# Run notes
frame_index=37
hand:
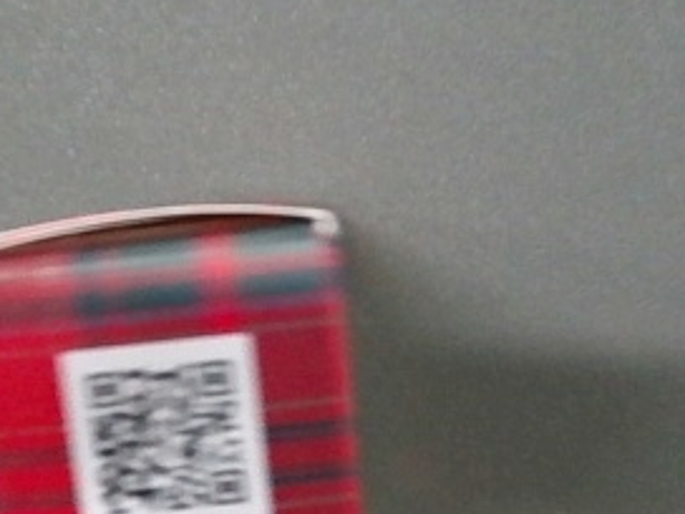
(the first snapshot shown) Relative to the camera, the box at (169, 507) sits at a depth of 101 mm.
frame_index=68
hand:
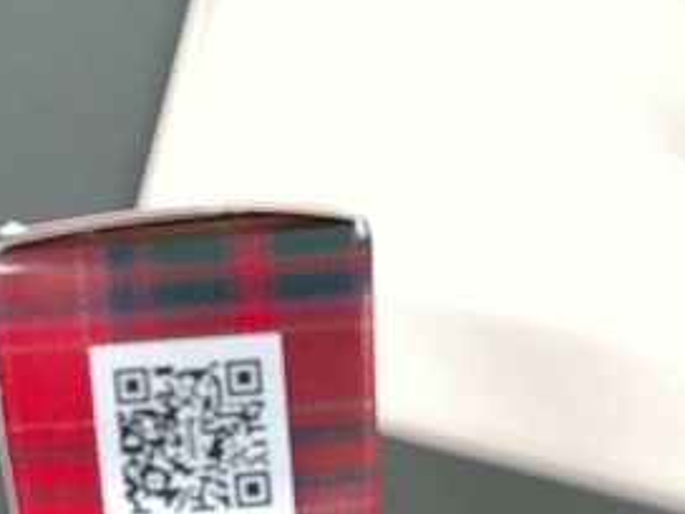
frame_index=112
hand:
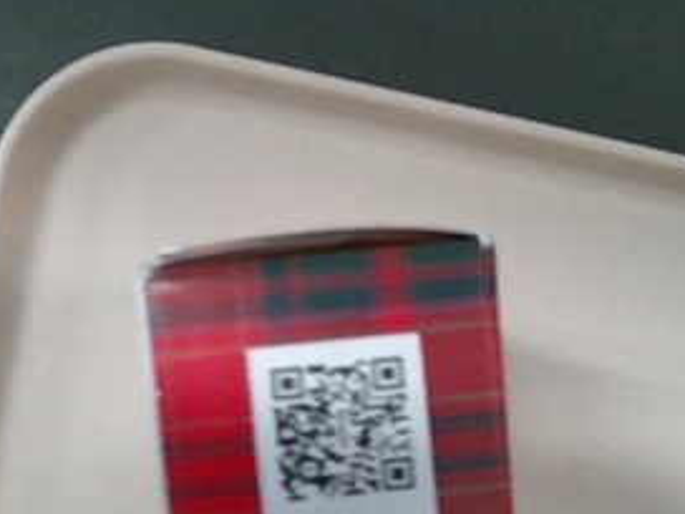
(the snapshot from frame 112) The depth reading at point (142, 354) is 206 mm.
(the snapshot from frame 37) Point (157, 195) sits 196 mm from the camera.
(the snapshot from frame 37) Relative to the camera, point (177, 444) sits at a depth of 100 mm.
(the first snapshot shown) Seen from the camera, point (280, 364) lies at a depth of 99 mm.
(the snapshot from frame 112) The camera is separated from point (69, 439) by 203 mm.
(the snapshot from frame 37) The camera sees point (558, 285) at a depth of 197 mm.
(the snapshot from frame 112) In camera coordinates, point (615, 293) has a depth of 217 mm.
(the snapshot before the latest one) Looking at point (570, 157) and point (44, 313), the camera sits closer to point (44, 313).
